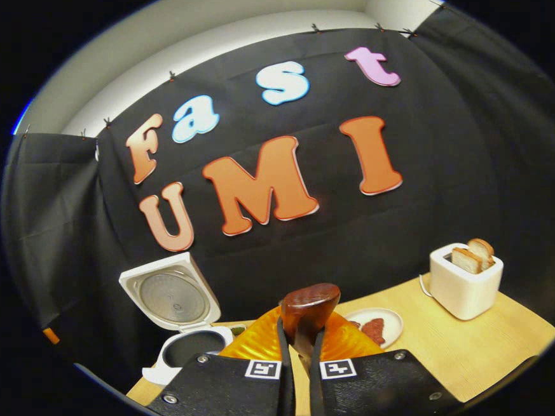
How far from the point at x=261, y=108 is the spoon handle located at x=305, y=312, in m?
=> 0.762 m.
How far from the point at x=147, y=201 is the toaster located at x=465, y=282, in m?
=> 1.146 m.
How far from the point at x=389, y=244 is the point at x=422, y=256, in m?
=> 0.170 m.
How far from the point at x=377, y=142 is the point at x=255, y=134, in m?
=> 0.432 m.
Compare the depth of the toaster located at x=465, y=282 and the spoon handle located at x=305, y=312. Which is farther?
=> The toaster.
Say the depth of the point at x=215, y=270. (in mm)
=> 772 mm.
